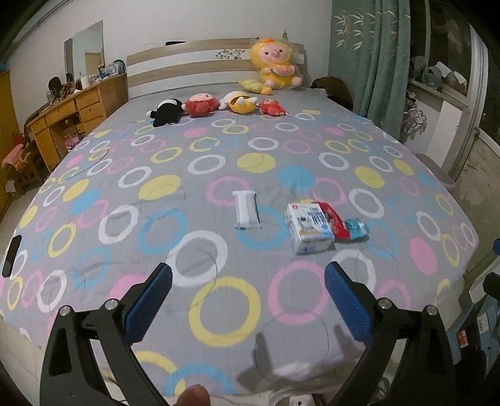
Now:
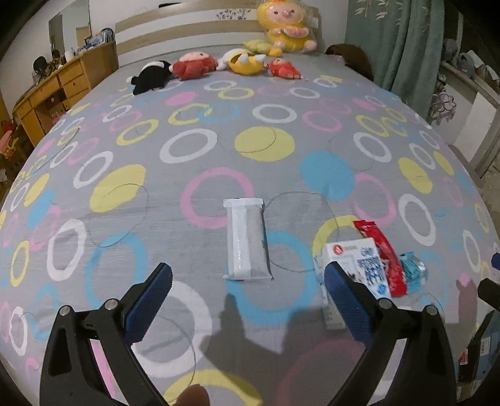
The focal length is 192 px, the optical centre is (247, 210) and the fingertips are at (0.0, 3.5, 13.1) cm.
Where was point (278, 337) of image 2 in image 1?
[267, 257]
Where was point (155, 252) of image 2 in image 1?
[192, 218]
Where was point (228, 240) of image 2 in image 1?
[236, 210]
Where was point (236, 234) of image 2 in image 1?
[240, 206]
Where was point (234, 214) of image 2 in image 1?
[239, 198]
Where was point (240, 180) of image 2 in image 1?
[241, 182]
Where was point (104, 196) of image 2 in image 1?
[151, 192]
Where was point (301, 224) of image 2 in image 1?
[277, 203]
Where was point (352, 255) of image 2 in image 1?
[303, 209]
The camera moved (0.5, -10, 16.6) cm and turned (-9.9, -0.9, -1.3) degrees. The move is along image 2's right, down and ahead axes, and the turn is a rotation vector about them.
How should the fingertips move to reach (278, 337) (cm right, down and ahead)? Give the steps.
Same point in image 1: (267, 257)
Lens distortion: too large to triangulate
Depth ≈ 15.4 cm
Right of the camera ≈ 3.0 cm
Down from the camera ≈ 12.3 cm
From the fingertips = (right, down, depth) - fingertips = (3.0, 12.3, 15.4) - (0.0, 3.5, 13.1) = (3.0, 8.8, 2.3) cm
Is that point where the fingertips would close? no
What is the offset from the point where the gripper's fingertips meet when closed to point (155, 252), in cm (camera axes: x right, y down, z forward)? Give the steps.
Same point in image 1: (192, 218)
Lens distortion: large, but it mostly cancels out here
Corrected for the turn = (192, 218) rotated by (9.9, 0.9, 1.3) degrees = (195, 183)
Disparity in y = 183 - 252 = -69 px
Pixels from centre = 183 - 210 = -27 px
Depth = (focal length × move down - pixels from centre × move ahead) / disparity = (192 × (-10) - (-27) × 16.6) / (-69) = (-1920 - (-448.2)) / (-69) = -1471.8 / (-69) = 21.3 cm
Right of the camera ≈ -11.3 cm
Down from the camera ≈ 5.2 cm
From the fingertips = (right, down, depth) - fingertips = (-11.3, 5.2, 21.3) - (0.0, 3.5, 13.1) = (-11.3, 1.7, 8.2) cm
Is that point where the fingertips would close? no
